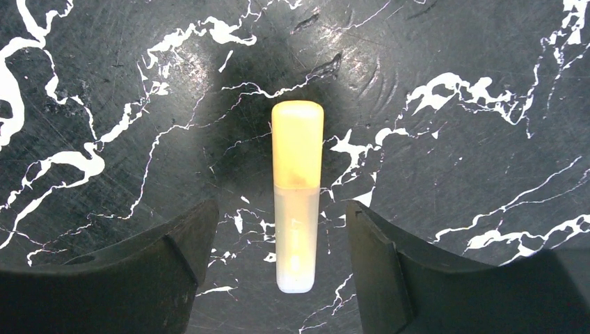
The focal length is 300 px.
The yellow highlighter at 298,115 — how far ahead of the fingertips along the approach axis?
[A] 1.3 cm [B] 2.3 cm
B
